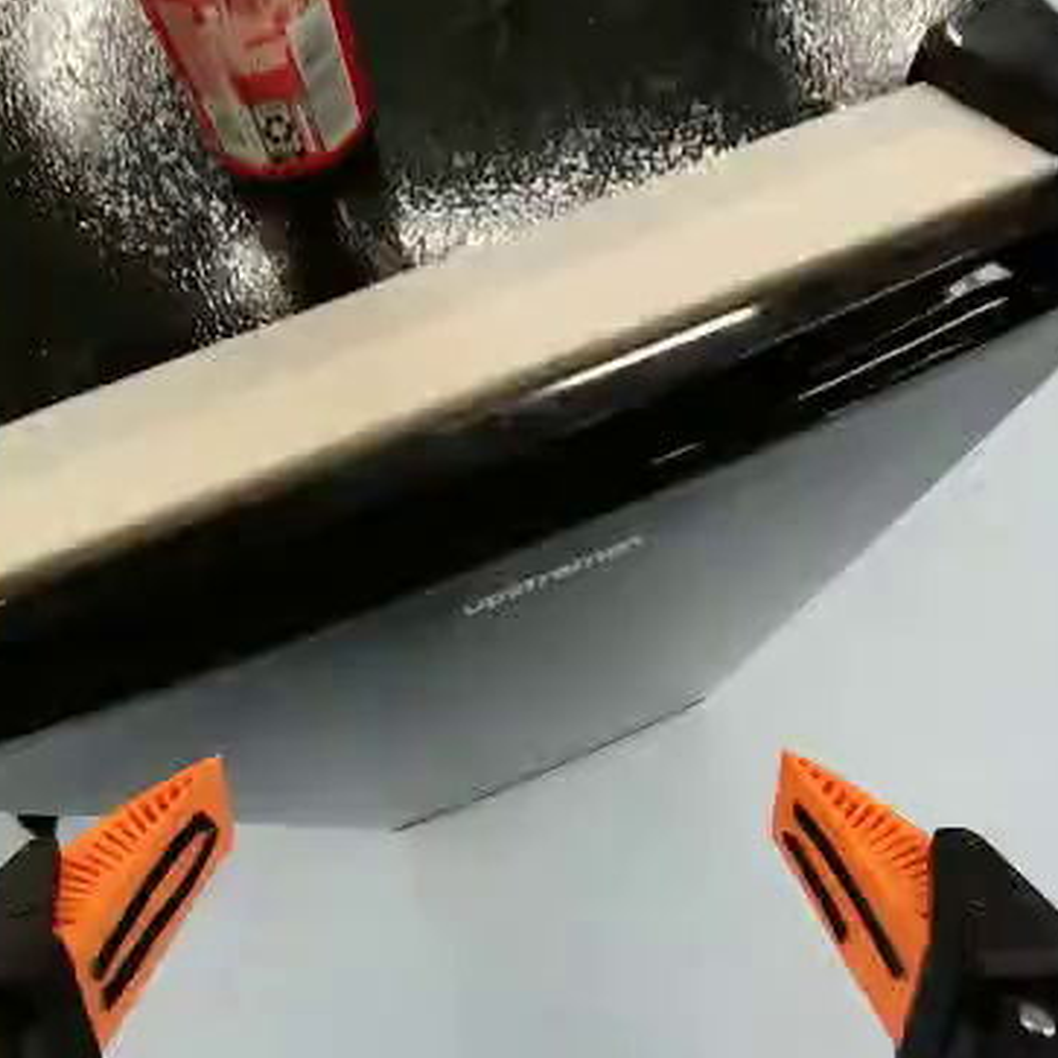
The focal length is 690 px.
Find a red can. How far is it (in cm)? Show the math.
Pixel: (249, 33)
Endpoints: (165, 45), (341, 2)
Span in pixels = √((341 − 165)² + (45 − 2)²) = 181 px
Actual span ≈ 5.2 cm
Depth = focal length × actual span ÷ span in pixels = 690 × 5.2 ÷ 181 = 19.8 cm
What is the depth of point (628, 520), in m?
0.231
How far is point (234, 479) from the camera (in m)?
0.201
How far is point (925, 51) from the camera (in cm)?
22.6
